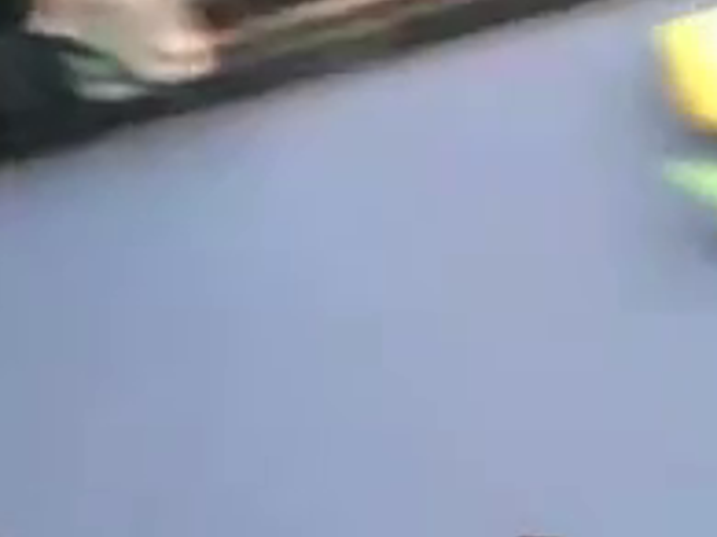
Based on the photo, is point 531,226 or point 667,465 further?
point 531,226

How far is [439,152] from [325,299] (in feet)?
0.299

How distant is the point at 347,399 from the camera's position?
17.24 inches

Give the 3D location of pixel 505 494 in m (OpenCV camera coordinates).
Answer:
(0.048, 0.077, 0.407)

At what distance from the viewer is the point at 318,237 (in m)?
0.493

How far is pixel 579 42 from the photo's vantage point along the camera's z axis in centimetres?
56.2

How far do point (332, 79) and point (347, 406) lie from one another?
0.183m

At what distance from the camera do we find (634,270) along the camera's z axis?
470mm

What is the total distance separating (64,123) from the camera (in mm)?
529

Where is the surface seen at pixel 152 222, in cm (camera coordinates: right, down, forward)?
(-8.9, -1.9, 50.5)

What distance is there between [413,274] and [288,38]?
0.456 ft

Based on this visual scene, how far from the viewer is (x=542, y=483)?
409 millimetres

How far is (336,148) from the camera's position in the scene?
20.78 inches

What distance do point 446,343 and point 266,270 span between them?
8.0cm

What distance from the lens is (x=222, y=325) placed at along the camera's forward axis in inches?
18.31

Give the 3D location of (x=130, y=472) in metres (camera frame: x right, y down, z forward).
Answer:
(-0.083, 0.074, 0.421)

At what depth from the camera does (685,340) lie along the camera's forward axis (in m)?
0.446

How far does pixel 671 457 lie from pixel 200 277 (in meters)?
0.191

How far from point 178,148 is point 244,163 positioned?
3.3 centimetres
